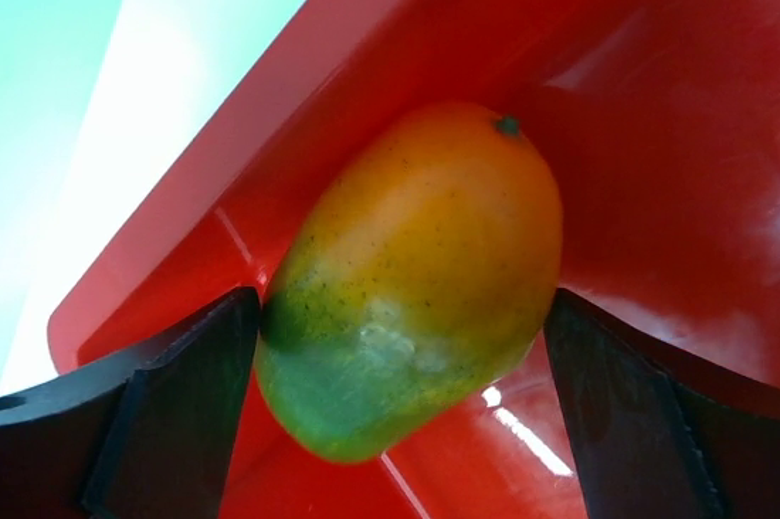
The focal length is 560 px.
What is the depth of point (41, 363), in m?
0.333
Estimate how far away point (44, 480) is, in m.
0.063
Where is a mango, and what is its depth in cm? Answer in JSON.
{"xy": [416, 267], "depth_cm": 11.6}
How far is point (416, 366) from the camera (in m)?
0.120
